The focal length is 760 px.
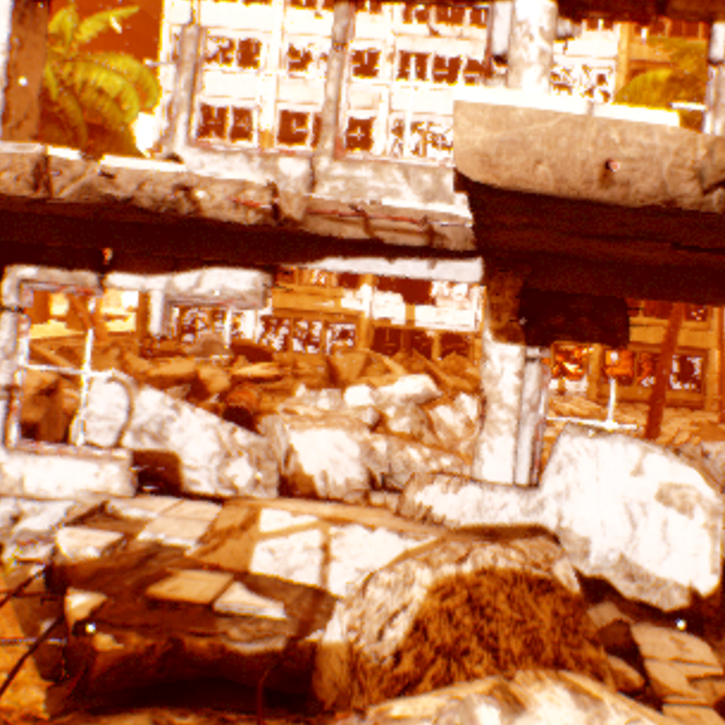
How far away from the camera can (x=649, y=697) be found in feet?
15.0

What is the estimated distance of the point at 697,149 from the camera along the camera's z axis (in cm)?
280

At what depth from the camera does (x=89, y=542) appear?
6.46 m

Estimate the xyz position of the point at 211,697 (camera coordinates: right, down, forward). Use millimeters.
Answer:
(-942, 2176, 5435)

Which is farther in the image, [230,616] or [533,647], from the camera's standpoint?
[230,616]

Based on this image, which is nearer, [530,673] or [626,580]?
[530,673]

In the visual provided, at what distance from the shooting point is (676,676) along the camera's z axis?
4.69 meters

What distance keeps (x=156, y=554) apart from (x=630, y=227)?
462cm

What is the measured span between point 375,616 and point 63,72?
949 inches

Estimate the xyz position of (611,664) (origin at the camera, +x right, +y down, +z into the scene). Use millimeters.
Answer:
(1599, 1889, 4818)

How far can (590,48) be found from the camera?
30.6 meters

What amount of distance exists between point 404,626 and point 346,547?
1.70 meters

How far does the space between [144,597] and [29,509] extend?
117 inches

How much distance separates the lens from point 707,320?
30.8m

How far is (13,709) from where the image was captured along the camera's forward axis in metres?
4.30

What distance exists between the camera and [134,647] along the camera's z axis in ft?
16.5

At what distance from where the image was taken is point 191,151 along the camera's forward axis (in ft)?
24.0

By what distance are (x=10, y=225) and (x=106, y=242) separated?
0.92m

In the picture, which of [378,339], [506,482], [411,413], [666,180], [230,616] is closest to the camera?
[666,180]

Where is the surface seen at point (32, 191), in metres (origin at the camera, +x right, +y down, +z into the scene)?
(-2.16, -1.17, 5.38)

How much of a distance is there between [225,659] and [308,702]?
0.59 m

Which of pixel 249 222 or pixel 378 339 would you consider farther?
pixel 378 339

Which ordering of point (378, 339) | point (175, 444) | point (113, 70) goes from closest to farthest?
point (175, 444) < point (113, 70) < point (378, 339)
